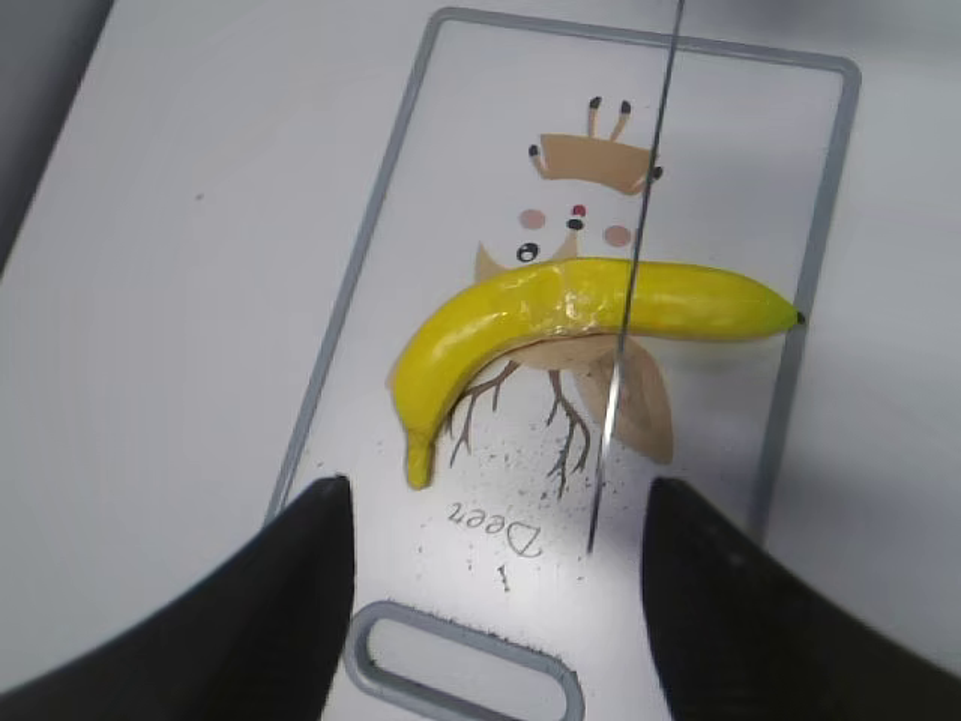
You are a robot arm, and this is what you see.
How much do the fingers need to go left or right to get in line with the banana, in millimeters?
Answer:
right 29 millimeters
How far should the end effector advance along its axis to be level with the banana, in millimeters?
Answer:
197 millimeters
